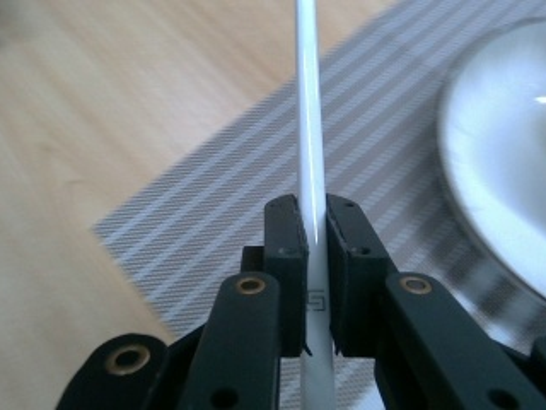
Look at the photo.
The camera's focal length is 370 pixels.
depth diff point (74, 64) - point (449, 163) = 5.4 centimetres
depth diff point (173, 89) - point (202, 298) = 4.4 centimetres
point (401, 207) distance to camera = 20.4 centimetres
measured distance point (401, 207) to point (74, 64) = 21.8 centimetres
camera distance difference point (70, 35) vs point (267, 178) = 3.4 centimetres
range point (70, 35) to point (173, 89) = 8.3 centimetres
